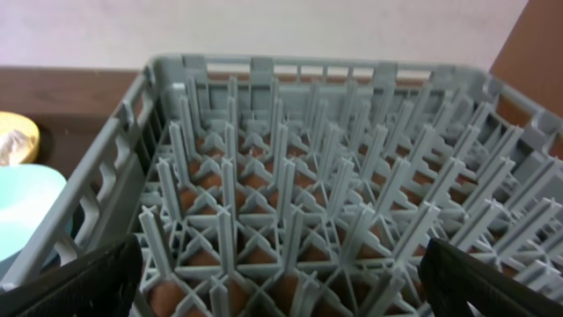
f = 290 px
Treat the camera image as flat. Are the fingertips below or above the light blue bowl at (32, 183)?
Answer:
Below.
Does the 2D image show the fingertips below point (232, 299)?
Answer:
No.
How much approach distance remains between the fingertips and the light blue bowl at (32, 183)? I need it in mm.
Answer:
Approx. 170 mm.
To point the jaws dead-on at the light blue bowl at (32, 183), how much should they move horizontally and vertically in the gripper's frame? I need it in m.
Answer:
Left: 0.245 m and down: 0.069 m.
